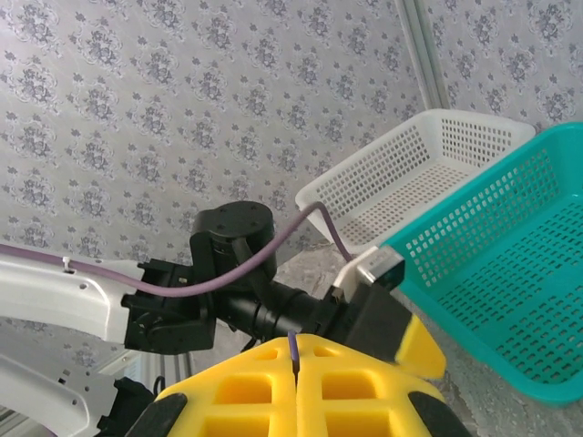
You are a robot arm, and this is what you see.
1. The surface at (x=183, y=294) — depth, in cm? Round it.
29 centimetres
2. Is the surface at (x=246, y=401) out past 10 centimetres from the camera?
nope
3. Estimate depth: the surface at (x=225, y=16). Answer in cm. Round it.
59 centimetres
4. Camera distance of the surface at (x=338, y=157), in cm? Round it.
76 centimetres
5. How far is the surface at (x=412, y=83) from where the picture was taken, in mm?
756 millimetres
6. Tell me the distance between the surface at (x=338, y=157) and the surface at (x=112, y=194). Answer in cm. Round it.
45 centimetres
